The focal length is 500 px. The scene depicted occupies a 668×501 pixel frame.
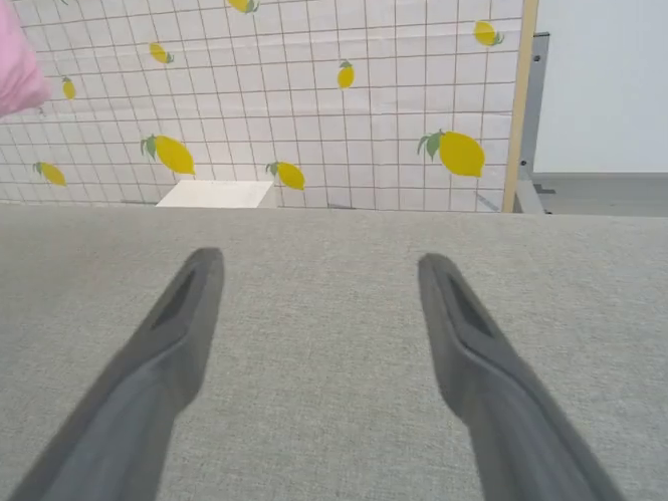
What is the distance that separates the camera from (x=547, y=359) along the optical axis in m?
0.292

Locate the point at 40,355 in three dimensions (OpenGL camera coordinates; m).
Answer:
(-0.192, -0.070, -0.315)

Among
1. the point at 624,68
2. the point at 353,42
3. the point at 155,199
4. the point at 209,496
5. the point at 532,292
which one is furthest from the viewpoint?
the point at 155,199

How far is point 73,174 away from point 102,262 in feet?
2.523

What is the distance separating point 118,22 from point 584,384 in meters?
0.891

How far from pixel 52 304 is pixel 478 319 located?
0.358 meters

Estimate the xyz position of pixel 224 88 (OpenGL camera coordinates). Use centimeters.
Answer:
(-19.8, 29.0, -86.2)

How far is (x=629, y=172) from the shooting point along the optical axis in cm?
98.5

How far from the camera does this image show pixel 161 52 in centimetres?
84.3

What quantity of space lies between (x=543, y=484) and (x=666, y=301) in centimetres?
32.0

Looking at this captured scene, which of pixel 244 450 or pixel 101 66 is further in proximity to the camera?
pixel 101 66

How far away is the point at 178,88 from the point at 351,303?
2.308ft

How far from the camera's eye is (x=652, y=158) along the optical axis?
96.0 centimetres

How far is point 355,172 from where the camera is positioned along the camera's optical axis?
0.906 metres

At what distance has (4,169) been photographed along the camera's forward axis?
1079 millimetres

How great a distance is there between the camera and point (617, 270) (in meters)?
0.354

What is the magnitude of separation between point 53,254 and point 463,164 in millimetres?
655

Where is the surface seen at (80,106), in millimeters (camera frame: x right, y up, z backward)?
(-509, 287, -942)

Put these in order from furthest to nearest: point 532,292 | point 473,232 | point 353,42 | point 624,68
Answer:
point 624,68, point 353,42, point 473,232, point 532,292

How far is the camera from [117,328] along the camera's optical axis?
33.2cm

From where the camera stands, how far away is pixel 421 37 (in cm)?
75.1

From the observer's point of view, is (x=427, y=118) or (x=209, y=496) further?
(x=427, y=118)

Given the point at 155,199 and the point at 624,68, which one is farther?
the point at 155,199
